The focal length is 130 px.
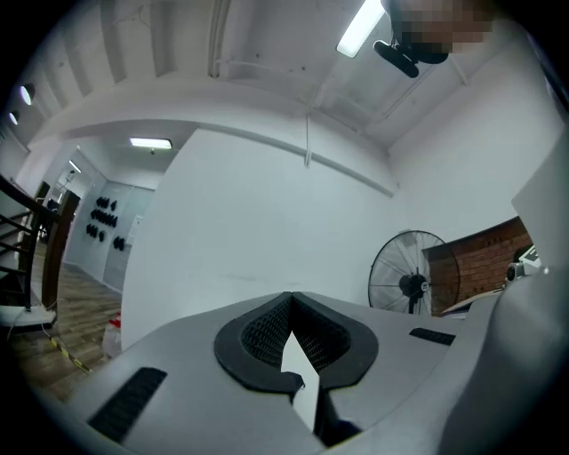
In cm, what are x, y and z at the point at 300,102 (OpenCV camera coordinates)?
(17.5, -170.6, 145.8)

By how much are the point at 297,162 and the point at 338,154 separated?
1.661ft

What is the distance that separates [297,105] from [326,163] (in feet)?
3.386

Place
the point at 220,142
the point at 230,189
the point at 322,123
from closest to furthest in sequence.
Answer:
the point at 230,189, the point at 220,142, the point at 322,123

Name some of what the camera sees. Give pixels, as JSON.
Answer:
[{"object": "fan", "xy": [410, 285]}]

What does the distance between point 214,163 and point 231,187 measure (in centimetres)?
25.6

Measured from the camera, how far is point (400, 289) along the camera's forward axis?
77.5cm

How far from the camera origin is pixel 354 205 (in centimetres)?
115.7

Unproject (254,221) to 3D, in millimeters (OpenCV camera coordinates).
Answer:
(-202, -28, 819)

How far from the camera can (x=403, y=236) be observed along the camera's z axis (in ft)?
2.596

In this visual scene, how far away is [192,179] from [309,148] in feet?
3.302

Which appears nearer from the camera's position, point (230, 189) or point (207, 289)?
point (207, 289)

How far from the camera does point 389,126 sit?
56.81 inches

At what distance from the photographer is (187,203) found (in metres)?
0.716

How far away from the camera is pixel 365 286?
92.3 cm

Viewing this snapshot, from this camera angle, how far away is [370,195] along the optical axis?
51.51 inches

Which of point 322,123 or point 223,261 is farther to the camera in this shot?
point 322,123

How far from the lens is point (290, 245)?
0.841 meters
